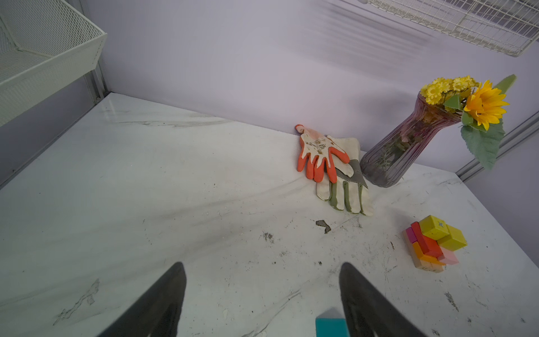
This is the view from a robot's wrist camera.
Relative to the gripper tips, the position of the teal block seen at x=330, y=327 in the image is lower.
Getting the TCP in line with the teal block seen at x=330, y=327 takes 9.2 centimetres to the right and 21.5 centimetres down.
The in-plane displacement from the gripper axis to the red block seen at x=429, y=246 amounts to 31.8 centimetres to the right and 20.3 centimetres down.
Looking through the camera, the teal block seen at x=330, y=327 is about 26.2 centimetres away.
